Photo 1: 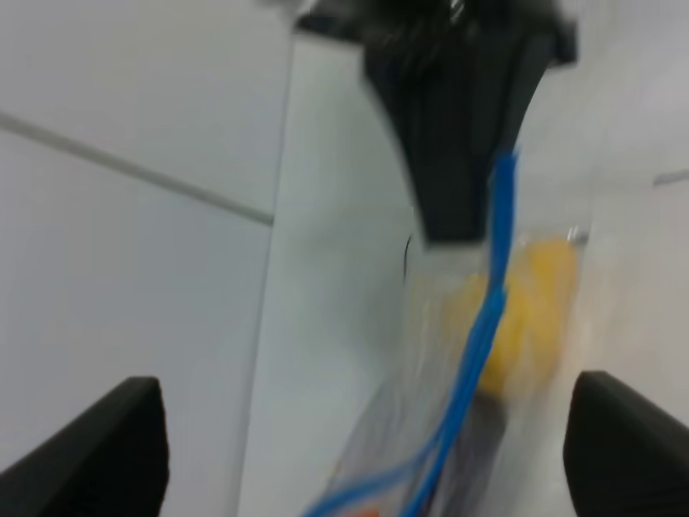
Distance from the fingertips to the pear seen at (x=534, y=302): 279 mm.
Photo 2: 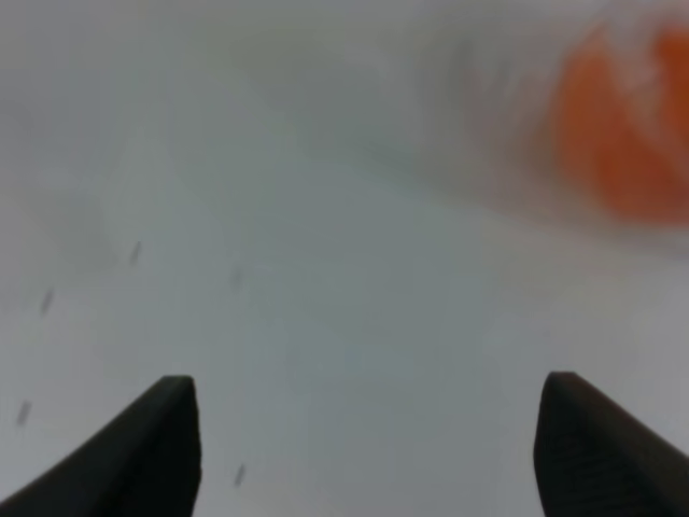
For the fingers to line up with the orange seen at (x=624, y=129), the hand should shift 71 mm right.
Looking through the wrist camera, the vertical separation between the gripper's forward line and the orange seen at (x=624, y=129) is 39 mm up.
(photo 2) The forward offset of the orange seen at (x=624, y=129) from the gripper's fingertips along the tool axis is 75 mm.
